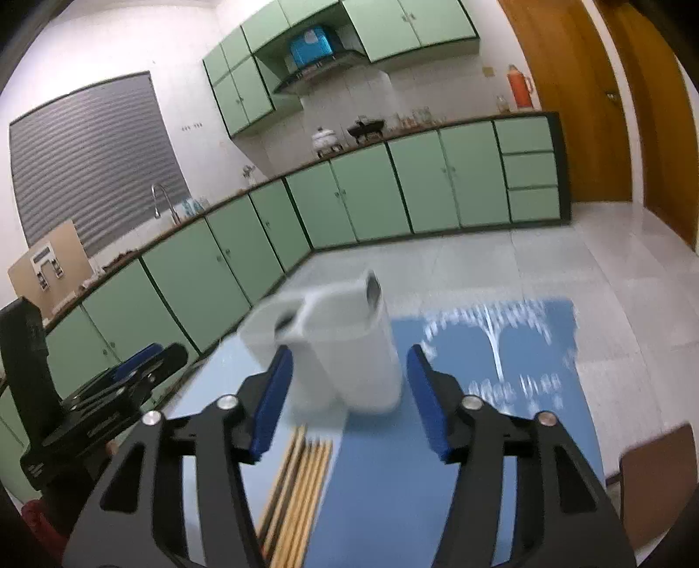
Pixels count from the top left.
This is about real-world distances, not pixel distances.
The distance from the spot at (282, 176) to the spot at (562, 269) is 2.111 m.
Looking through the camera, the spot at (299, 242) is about 2.256 m away.
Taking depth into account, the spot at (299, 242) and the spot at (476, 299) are 1.572 m apart.
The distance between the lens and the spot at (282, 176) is 2.068 m.
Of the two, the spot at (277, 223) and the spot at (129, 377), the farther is the spot at (277, 223).
